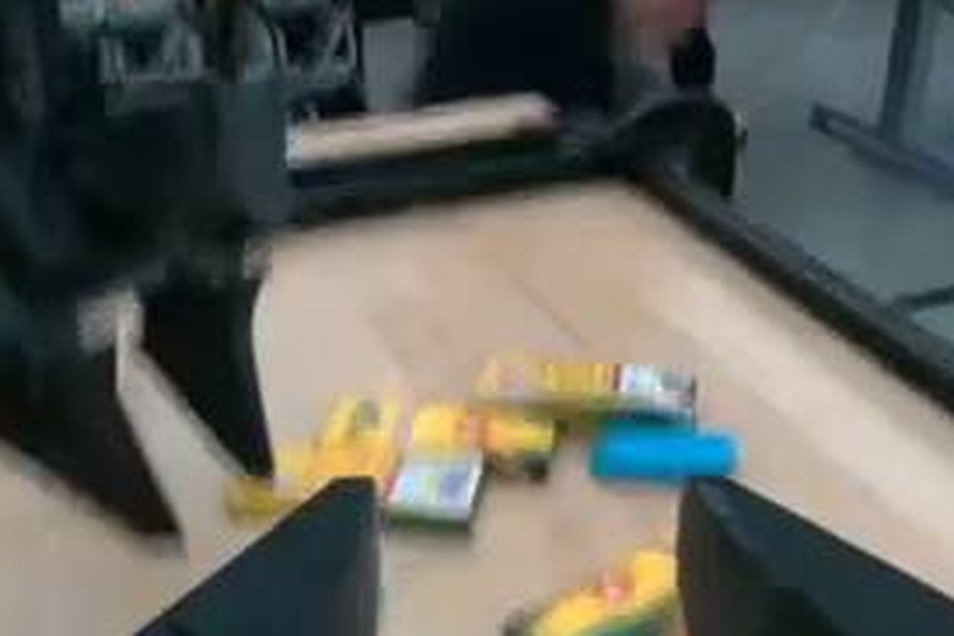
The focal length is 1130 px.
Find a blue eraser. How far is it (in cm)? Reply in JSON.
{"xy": [658, 456], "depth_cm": 44.9}
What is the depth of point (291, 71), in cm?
227.5
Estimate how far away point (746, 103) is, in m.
3.582
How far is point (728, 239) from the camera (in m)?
0.635
